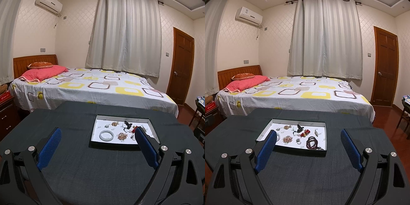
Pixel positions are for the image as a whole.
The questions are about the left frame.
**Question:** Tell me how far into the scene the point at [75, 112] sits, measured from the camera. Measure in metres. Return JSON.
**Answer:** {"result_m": 0.63}

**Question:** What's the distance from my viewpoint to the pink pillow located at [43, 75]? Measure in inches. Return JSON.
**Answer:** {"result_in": 45}

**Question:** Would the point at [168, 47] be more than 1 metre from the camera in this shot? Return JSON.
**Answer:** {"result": true}

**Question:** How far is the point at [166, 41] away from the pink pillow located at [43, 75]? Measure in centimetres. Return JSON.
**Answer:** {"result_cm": 261}

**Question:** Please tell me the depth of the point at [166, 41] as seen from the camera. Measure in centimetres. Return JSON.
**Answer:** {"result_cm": 159}

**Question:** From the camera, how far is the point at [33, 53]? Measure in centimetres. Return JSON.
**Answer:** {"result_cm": 136}

